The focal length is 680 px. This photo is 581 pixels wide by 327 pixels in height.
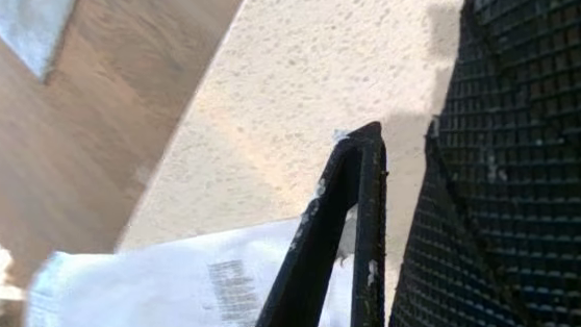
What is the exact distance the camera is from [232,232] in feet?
1.637

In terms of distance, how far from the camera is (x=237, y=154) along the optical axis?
49.3 centimetres

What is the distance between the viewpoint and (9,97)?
2.160 metres

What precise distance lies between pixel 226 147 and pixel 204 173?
3.0 cm

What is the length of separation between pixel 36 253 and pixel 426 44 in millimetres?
1995

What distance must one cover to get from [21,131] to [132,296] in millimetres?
1721

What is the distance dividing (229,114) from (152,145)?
1.355 metres

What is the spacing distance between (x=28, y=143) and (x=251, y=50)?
181.6 cm

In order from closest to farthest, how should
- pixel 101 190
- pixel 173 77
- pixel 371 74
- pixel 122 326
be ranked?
pixel 371 74 → pixel 122 326 → pixel 173 77 → pixel 101 190

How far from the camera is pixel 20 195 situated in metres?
2.198

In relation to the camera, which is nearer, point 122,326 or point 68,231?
point 122,326

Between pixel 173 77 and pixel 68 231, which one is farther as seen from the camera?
pixel 68 231

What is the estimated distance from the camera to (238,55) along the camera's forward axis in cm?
48.0

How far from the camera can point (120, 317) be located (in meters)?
0.584

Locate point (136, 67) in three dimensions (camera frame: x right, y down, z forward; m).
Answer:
(-0.383, -0.246, 1.814)

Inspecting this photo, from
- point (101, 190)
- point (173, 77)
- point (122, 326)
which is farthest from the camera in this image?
point (101, 190)

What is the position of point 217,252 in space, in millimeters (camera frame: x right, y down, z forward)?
(-52, 66, 511)

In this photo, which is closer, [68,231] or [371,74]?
[371,74]

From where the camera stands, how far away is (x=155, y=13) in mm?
1744

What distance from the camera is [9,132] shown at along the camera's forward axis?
218.5cm

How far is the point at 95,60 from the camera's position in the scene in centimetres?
190.4

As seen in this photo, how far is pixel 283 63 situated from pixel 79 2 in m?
1.592

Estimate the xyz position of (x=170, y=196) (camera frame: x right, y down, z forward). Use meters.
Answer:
(-0.090, 0.026, 0.538)
